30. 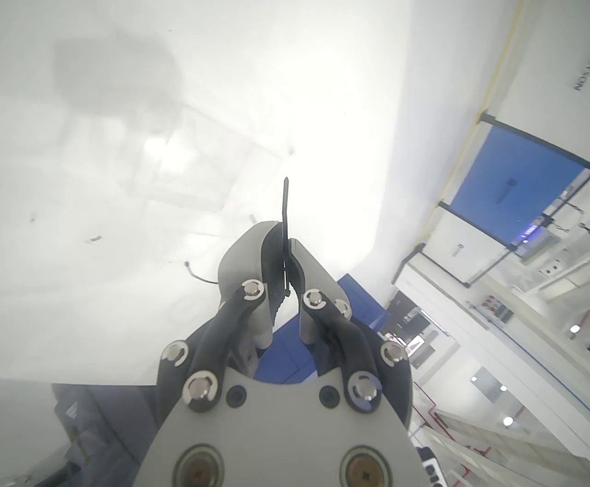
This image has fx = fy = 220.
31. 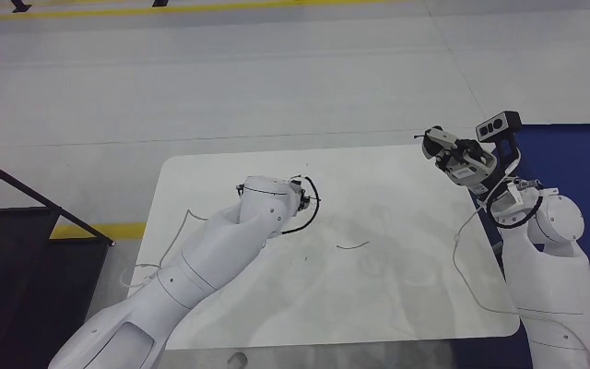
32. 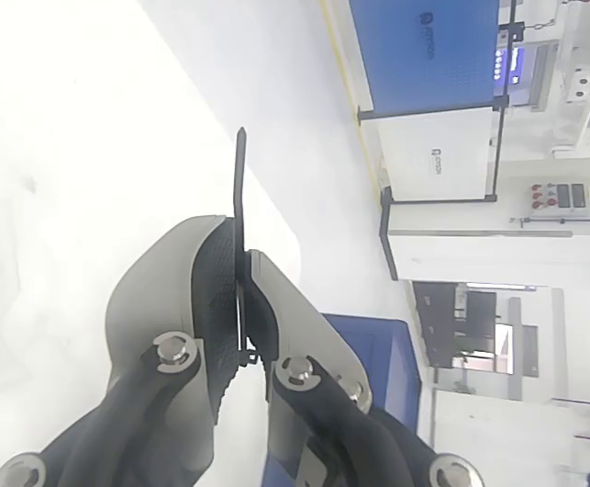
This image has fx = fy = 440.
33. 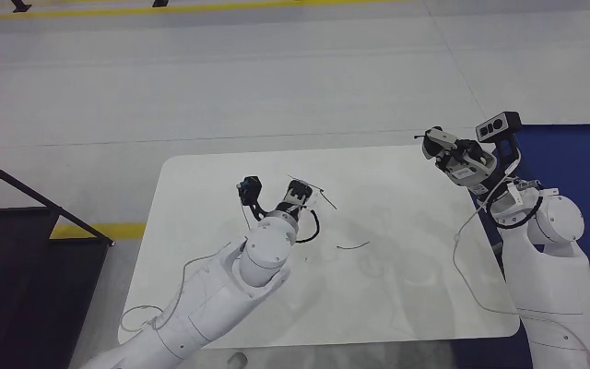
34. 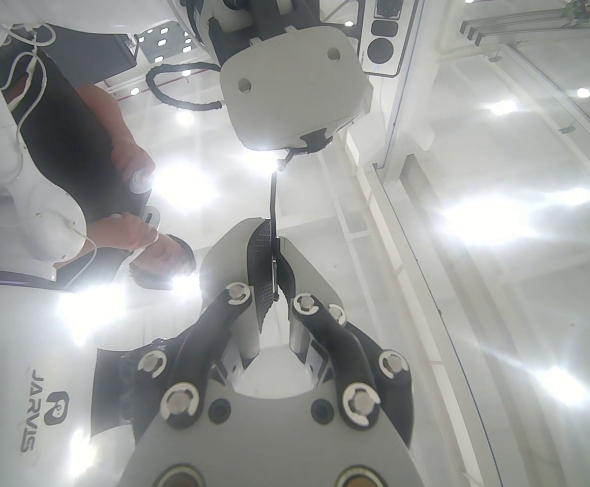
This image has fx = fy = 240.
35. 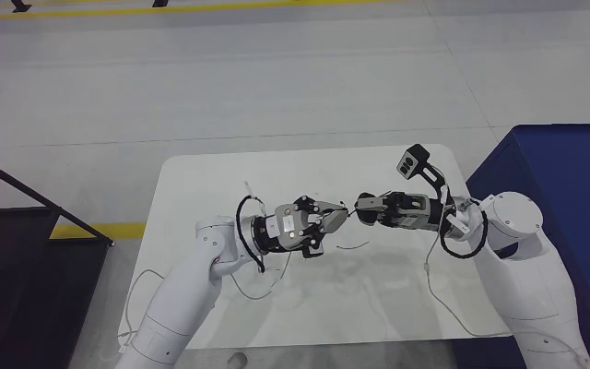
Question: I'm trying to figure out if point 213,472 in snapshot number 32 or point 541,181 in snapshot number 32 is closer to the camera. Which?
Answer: Point 213,472 in snapshot number 32.

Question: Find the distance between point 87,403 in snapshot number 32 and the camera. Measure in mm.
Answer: Approx. 298mm.

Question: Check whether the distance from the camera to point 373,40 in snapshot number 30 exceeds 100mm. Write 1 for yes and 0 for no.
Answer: 1

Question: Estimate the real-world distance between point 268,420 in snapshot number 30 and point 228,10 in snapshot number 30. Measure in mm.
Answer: Approx. 223mm.

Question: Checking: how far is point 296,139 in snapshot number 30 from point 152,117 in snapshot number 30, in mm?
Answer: Approx. 142mm.

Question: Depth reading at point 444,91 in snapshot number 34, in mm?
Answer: Approx. 4634mm.

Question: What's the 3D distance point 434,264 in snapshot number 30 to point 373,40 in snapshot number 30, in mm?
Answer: Approx. 4622mm.

